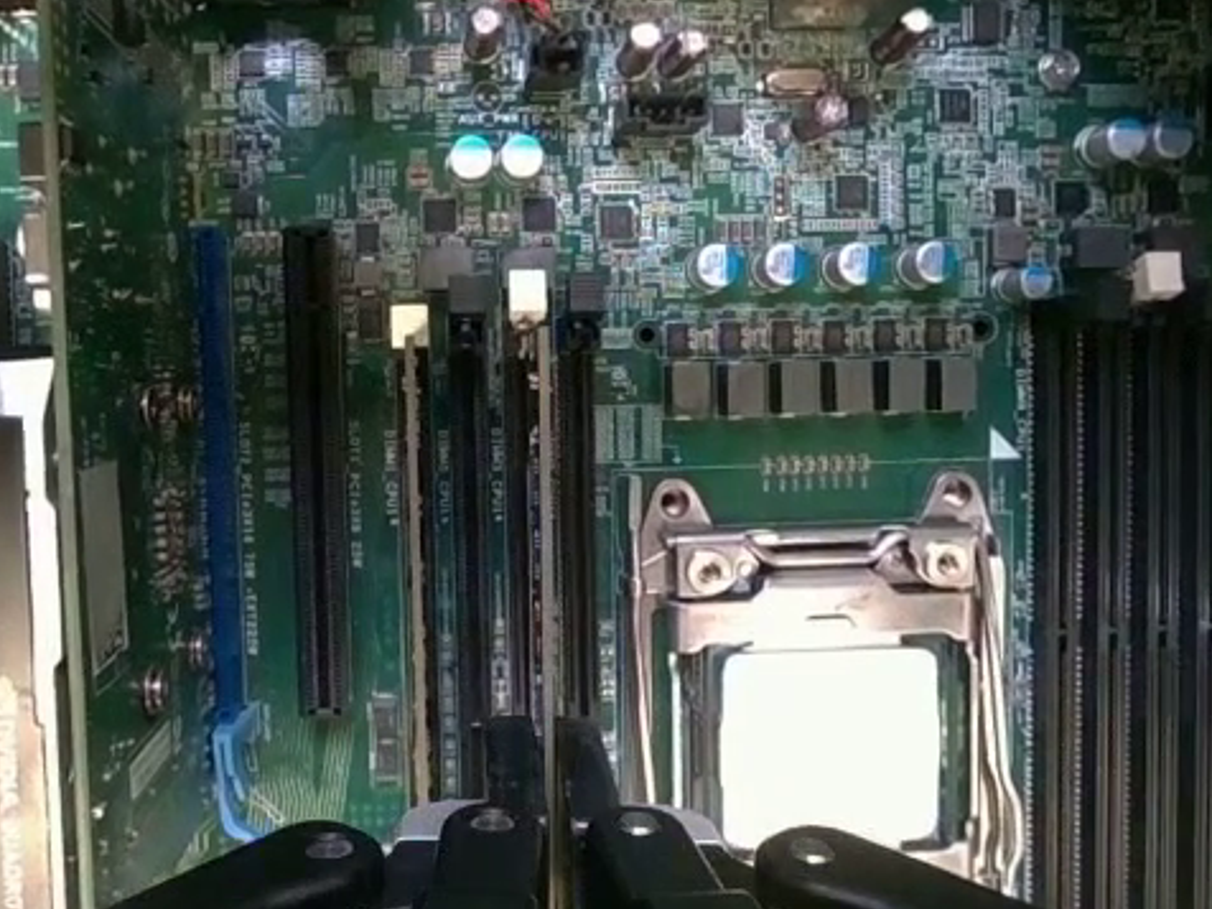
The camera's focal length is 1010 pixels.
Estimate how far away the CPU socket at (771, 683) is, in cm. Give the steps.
True size ≈ 7.4 cm
Edge pixels: (628, 688), (1008, 677)
Apparent size = √((1008 − 628)² + (688 − 677)²) = 380 px
Distance = focal length × true size / apparent size = 1010 × 7.4 / 380 = 19.7 cm
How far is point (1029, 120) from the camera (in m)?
0.194
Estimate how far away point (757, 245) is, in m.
0.192
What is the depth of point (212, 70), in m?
0.187
